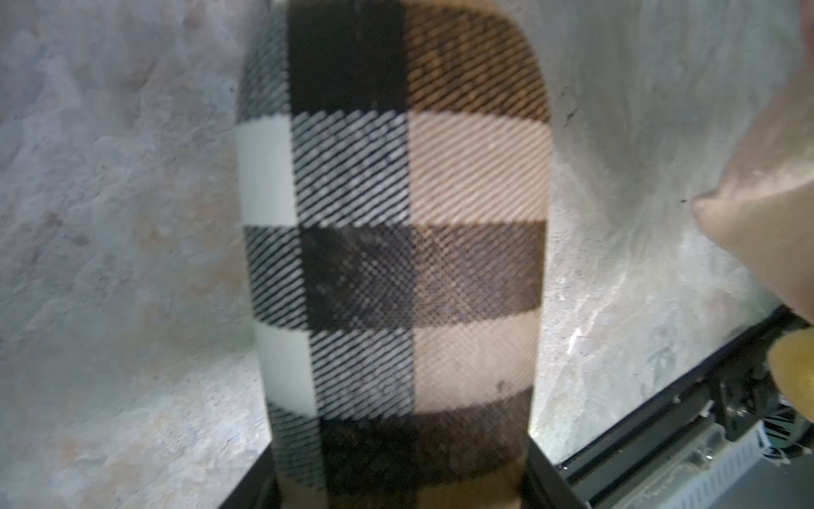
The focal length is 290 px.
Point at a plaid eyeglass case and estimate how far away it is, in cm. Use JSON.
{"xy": [394, 131], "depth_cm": 4.8}
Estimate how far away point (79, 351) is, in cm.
14.1
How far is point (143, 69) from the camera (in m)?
0.143
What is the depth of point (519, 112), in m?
0.054
